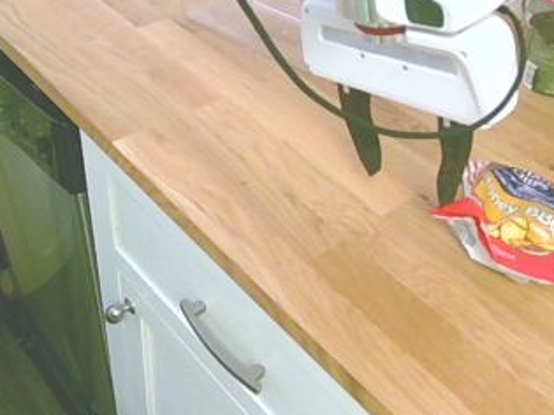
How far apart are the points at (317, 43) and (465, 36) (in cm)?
16.2
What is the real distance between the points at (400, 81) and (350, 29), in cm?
5.9
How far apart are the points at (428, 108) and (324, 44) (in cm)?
11.3
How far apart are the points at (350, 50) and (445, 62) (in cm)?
9.6
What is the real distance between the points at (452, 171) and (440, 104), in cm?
6.7
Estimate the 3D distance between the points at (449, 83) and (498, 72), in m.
0.037
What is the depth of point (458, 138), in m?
0.538
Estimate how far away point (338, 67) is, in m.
0.590
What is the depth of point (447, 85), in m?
0.504
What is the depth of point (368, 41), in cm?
55.0
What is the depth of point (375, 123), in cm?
62.4
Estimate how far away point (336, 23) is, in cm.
56.5
